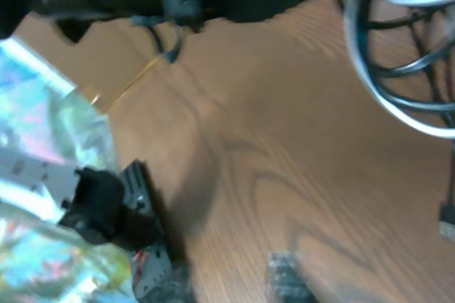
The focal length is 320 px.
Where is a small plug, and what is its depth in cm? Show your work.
Location: (452, 216)
Opposite edges: (451, 202), (451, 241)
Size in the image = 241 − 202 = 39 px
True size ≈ 3.9 cm
Distance from the camera = focal length × true size / size in the image = 320 × 3.9 / 39 = 32.0 cm
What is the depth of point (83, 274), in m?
1.282
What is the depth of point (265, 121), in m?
0.522
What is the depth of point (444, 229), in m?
0.302
